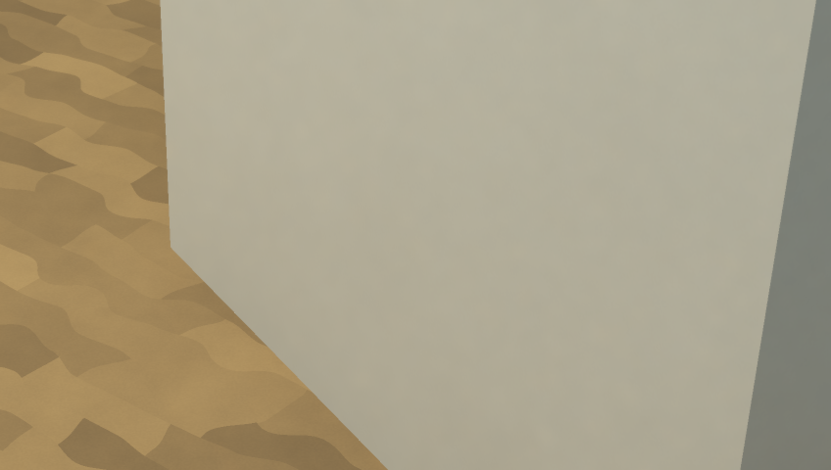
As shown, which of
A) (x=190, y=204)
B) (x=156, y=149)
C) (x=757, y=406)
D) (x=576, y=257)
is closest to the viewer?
(x=757, y=406)

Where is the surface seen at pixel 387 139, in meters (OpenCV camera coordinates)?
(-0.008, -0.027, 0.483)

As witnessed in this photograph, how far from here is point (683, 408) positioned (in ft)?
1.30

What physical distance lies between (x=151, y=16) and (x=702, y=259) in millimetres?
512

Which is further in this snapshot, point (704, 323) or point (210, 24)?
point (210, 24)

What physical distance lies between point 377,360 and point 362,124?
0.248 feet

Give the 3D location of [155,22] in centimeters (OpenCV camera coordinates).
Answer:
(-12.5, -10.3, 83.1)

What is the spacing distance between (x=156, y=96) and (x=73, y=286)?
160 millimetres

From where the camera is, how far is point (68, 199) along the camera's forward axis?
2.221ft

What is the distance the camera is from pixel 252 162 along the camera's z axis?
56.5cm

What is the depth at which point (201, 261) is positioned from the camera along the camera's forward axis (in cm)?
62.5

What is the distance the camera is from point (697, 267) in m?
0.38

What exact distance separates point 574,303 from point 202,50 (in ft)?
0.68

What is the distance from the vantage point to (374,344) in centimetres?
52.2

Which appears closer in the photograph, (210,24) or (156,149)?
(210,24)

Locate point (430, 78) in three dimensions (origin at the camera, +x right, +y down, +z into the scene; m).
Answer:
(0.004, -0.041, 0.455)

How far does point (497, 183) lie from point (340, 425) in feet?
0.47

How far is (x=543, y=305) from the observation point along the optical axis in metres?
0.43

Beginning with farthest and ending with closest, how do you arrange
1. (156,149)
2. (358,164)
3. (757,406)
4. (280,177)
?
(156,149), (280,177), (358,164), (757,406)

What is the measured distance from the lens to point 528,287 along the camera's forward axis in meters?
0.44

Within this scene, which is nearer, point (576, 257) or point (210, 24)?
point (576, 257)

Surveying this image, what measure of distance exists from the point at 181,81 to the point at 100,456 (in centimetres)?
13.9

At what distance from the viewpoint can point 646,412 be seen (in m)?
0.41
